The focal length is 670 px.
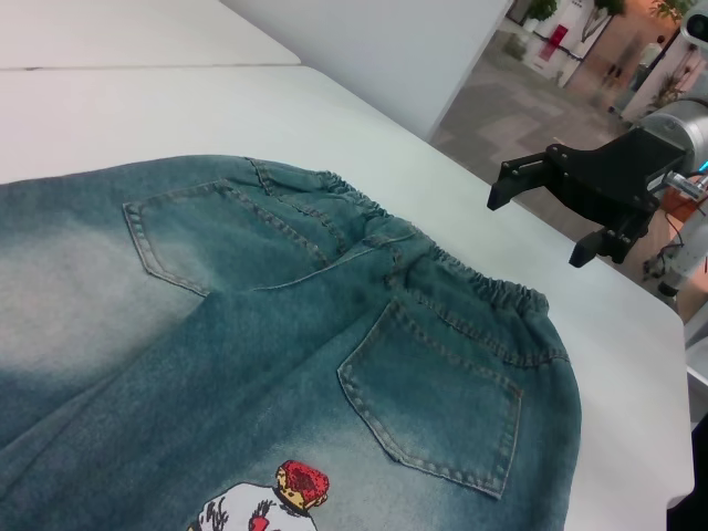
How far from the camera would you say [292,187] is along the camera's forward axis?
56.4cm

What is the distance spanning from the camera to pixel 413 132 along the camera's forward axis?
959mm

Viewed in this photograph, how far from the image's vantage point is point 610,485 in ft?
1.469

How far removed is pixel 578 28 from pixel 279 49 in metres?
5.566

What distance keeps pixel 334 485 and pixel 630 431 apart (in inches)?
11.62

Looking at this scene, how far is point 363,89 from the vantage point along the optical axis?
965mm

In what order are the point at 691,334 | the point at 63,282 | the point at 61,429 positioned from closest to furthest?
the point at 61,429
the point at 63,282
the point at 691,334

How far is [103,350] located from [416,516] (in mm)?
174

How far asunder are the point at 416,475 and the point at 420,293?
0.176 metres

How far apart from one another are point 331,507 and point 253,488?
0.039 meters

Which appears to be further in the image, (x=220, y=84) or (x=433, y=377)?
(x=220, y=84)

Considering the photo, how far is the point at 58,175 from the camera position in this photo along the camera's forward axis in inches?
17.03

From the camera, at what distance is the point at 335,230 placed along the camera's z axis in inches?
20.83

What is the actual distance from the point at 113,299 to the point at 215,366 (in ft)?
0.221

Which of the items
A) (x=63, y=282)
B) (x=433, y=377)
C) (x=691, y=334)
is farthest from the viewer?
(x=691, y=334)

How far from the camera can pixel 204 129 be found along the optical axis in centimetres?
59.8

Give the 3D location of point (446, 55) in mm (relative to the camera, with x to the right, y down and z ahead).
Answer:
(134, -286, 909)

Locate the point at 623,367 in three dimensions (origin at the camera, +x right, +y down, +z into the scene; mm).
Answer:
(250, 89, 614)

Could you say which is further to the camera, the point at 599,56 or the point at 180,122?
the point at 599,56

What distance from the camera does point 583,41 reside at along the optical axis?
19.069 ft

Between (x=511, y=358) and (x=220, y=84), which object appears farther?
(x=220, y=84)

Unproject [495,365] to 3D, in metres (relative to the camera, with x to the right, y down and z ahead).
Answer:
(0.105, 0.068, 0.478)

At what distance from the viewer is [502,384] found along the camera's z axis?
462 mm
